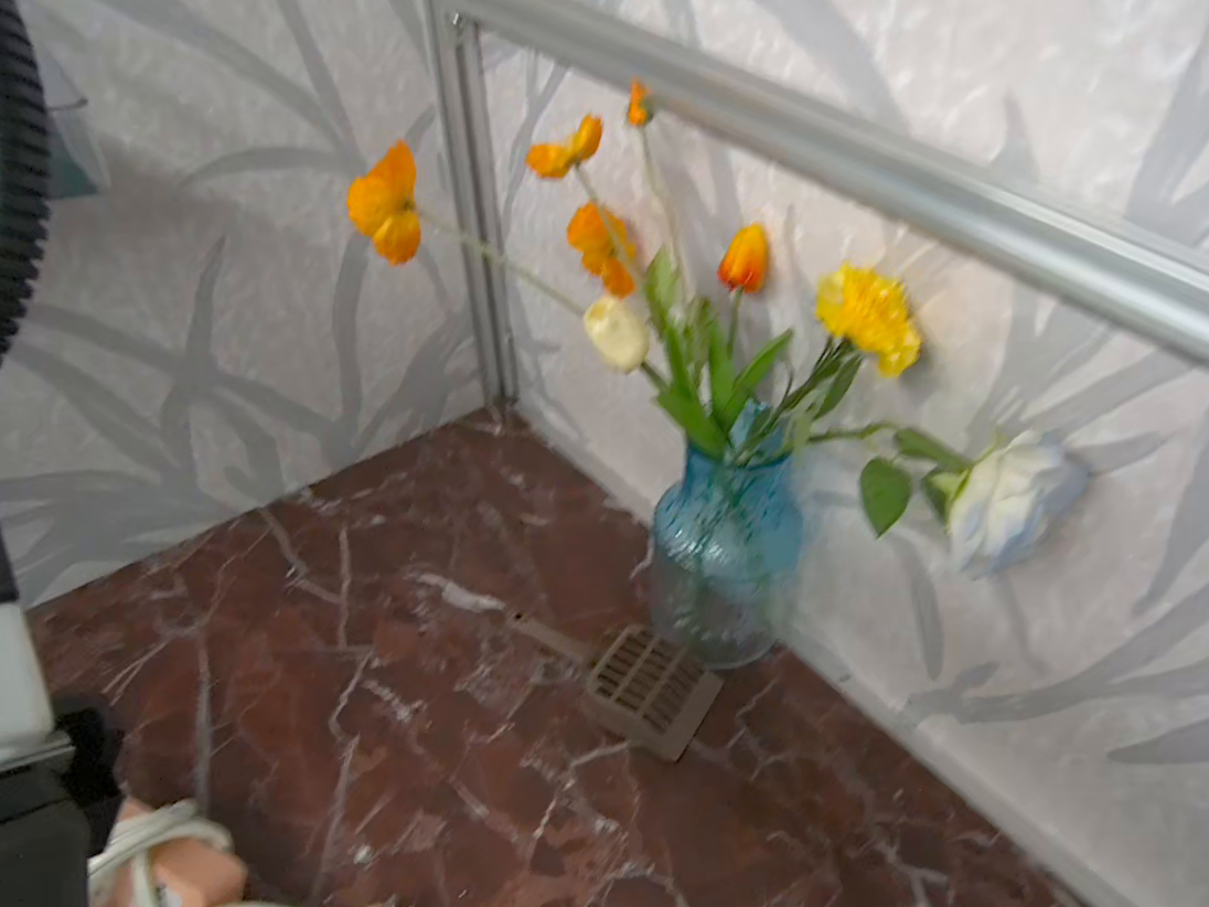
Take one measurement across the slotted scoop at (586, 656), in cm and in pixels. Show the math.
Real span: about 19.4 cm
Edge pixels: (511, 616), (702, 719)
Span in pixels = sqrt((702 - 511)^2 + (719 - 616)^2) = 217 px
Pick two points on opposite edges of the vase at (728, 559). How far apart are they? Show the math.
Real span: about 12.0 cm
Edge pixels: (652, 550), (796, 567)
Span in pixels = sqrt((796 - 652)^2 + (567 - 550)^2) = 145 px
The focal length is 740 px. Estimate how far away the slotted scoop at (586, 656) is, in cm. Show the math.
Depth = focal length * real span / span in pixels = 740 * 19.4 / 217 = 66.2 cm
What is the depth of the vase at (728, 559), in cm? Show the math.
Depth = focal length * real span / span in pixels = 740 * 12.0 / 145 = 61.2 cm
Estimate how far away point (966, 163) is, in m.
0.392
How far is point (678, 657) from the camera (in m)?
0.630
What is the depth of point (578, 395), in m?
0.818
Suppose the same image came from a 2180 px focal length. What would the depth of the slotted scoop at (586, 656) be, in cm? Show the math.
Depth = focal length * real span / span in pixels = 2180 * 19.4 / 217 = 194.9 cm
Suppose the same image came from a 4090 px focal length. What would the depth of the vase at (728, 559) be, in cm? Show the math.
Depth = focal length * real span / span in pixels = 4090 * 12.0 / 145 = 338.5 cm
